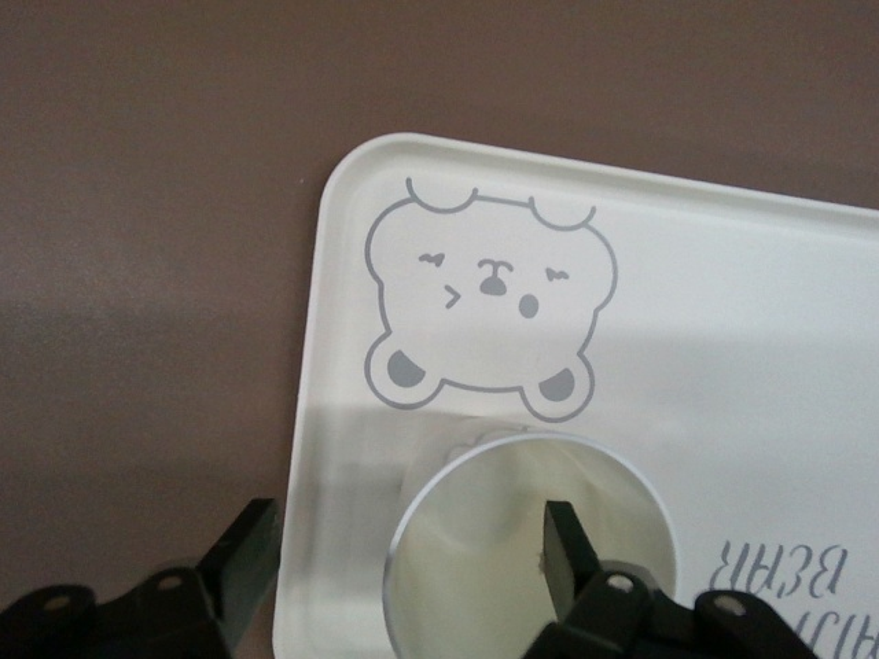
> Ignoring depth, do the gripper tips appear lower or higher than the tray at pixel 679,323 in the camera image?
Lower.
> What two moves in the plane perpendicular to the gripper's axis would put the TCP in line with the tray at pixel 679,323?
11.0 centimeters right, 6.2 centimeters up.
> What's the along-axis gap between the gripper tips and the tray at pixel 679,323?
Roughly 6.7 centimeters.
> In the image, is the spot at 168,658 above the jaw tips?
No.
